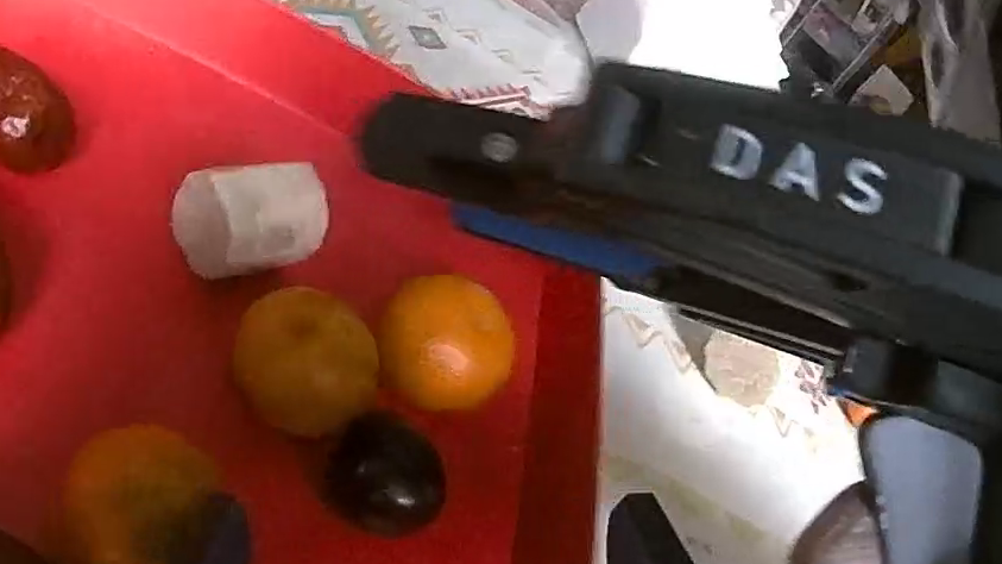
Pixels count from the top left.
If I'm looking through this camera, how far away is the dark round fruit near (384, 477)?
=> ~6.0 inches
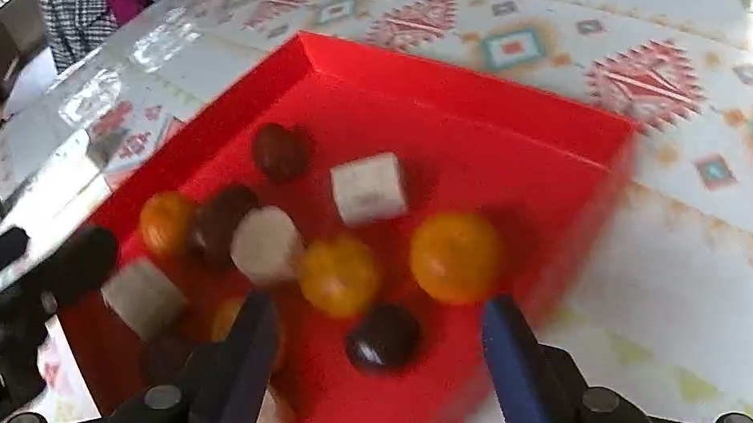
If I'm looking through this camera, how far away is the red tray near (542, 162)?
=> ~9.0 inches
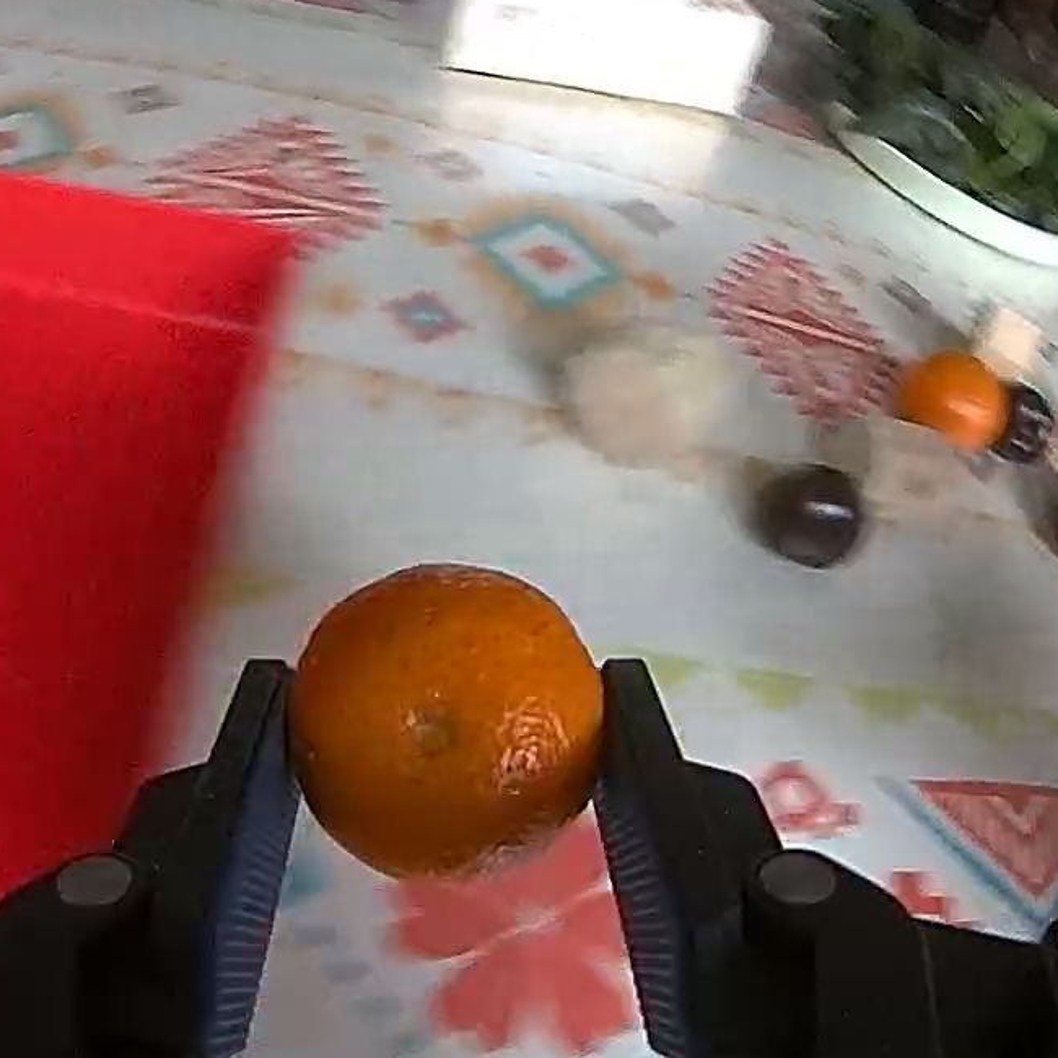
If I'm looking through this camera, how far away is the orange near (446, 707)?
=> ~3.9 inches
